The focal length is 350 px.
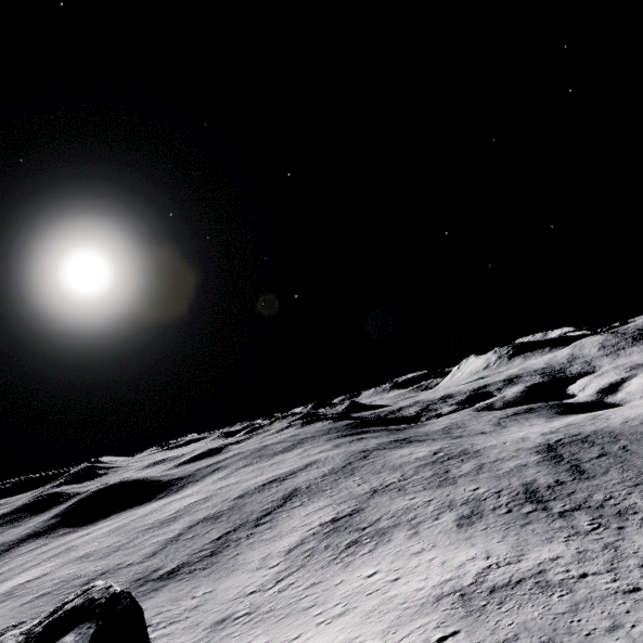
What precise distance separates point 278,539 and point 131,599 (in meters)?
19.9

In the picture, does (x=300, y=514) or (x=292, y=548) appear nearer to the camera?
(x=292, y=548)

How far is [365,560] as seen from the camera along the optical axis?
107ft

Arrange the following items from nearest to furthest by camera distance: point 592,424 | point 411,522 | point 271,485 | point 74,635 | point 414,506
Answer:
point 74,635 → point 411,522 → point 414,506 → point 592,424 → point 271,485

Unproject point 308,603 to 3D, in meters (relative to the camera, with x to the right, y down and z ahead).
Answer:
(-1.07, 22.44, 27.73)

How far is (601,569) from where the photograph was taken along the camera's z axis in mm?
20974

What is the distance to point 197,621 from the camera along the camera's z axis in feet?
106

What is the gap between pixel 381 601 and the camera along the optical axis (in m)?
23.6

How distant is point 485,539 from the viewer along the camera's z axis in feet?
96.3

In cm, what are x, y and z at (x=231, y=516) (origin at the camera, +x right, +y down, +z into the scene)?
(-1655, 3614, 6373)

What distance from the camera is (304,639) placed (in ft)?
72.3

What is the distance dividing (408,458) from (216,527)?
3659 cm

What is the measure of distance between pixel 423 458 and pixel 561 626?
4908 cm

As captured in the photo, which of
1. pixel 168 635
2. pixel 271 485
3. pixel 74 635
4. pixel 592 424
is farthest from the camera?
pixel 271 485

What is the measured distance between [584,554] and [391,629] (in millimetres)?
13996

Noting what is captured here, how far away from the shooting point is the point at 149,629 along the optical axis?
3409 centimetres

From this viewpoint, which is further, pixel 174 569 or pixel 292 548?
pixel 174 569

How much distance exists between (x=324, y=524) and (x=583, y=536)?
29.8m

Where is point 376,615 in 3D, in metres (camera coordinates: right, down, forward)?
(3.39, 18.37, 21.88)

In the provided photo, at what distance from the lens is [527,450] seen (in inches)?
2035

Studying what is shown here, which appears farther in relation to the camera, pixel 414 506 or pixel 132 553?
pixel 132 553

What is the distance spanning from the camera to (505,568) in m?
23.3

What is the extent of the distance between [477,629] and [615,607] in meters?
6.51
